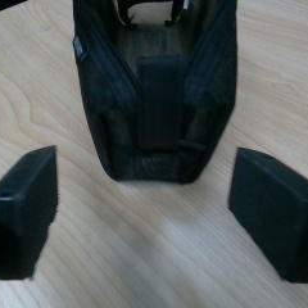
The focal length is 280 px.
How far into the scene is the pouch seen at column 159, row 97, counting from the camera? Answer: Roughly 11.6 cm
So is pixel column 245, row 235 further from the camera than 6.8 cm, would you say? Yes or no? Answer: Yes
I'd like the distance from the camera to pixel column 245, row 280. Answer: Roughly 14.0 cm
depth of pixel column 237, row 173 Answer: Roughly 10.0 cm
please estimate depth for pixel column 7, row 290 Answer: Roughly 12.8 cm
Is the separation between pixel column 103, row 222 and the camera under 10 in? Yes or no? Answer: Yes
